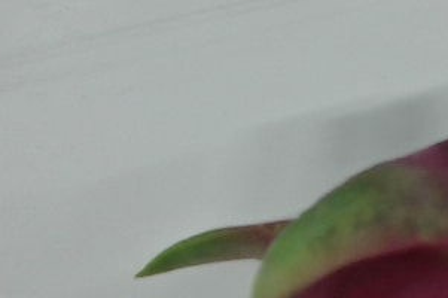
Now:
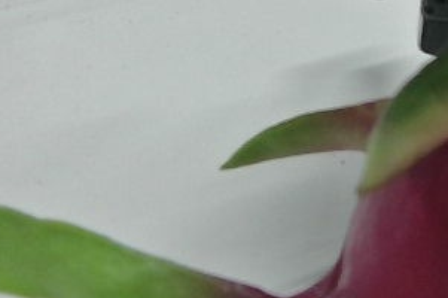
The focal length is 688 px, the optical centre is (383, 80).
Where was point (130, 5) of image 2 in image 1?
[85, 78]
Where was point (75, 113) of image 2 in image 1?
[20, 200]
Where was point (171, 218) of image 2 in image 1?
out of view
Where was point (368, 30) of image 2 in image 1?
[311, 114]
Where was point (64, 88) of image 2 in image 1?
[12, 171]
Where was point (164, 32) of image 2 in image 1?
[115, 109]
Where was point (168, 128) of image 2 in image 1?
[108, 219]
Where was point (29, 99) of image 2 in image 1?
out of view
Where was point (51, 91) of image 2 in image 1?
out of view
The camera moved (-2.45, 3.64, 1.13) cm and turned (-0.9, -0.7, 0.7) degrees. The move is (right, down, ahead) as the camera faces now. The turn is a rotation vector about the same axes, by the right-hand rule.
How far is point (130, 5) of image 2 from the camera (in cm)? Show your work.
In image 1: (85, 78)
Lens distortion: small
Corrected for the turn = (85, 78) rotated by (0.9, 0.7, -0.7) degrees = (95, 71)
Shift in y = 71 - 5 = 66 px
Pixels from centre = 71 - 80 = -9 px
Depth = (focal length * move down - pixels from centre * move ahead) / shift = (688 * 3.64 - (-9) * 1.13) / 66 = (2504.32 - (-10.17)) / 66 = 2514.49 / 66 = 38.1 cm
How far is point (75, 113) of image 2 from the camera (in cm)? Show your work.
In image 1: (20, 200)
Lens distortion: small
Corrected for the turn = (20, 200) rotated by (0.9, 0.7, -0.7) degrees = (33, 193)
Shift in y = 193 - 113 = 80 px
Pixels from centre = 193 - 80 = 113 px
Depth = (focal length * move down - pixels from centre * move ahead) / shift = (688 * 3.64 - 113 * 1.13) / 80 = (2504.32 - 127.69) / 80 = 2376.63 / 80 = 29.7 cm
